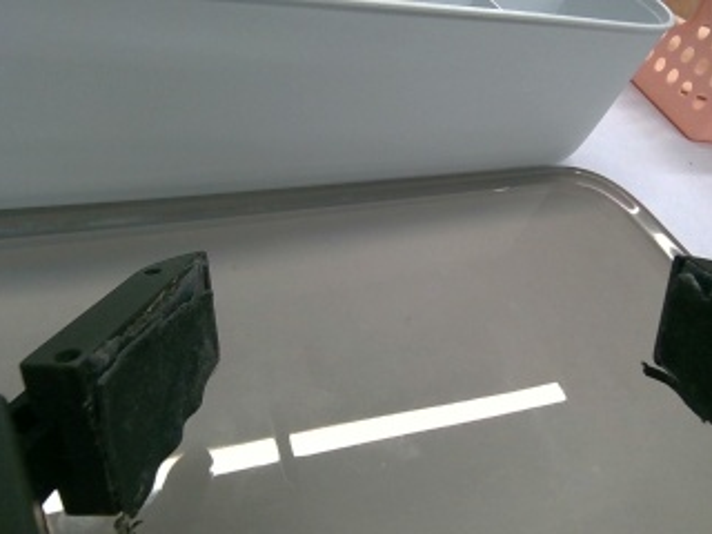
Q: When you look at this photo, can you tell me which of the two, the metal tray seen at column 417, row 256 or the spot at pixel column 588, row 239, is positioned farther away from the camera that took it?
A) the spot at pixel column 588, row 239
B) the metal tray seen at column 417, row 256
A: A)
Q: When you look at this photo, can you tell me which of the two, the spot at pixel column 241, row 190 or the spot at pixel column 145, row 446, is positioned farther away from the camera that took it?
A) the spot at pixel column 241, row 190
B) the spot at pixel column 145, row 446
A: A)
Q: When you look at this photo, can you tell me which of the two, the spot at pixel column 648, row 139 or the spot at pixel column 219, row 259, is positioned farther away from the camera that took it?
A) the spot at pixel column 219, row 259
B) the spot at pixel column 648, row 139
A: B)
